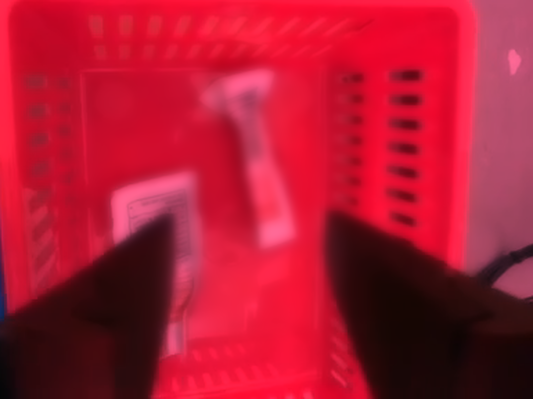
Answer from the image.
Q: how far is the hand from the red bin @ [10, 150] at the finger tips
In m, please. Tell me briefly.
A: 0.057 m, roughly.
